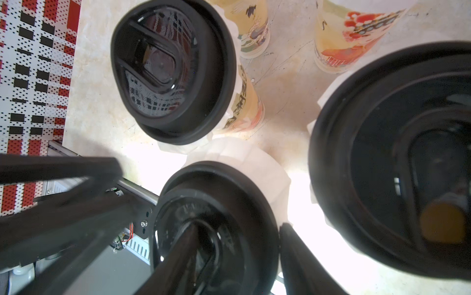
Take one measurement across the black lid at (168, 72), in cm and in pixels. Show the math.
Physical size ≈ 8.2 cm
Edge pixels: (113, 72), (236, 72)
Size in pixels = 236 − 113 = 123 px
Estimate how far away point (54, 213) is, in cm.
6.4
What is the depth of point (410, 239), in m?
0.062
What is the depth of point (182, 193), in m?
0.092
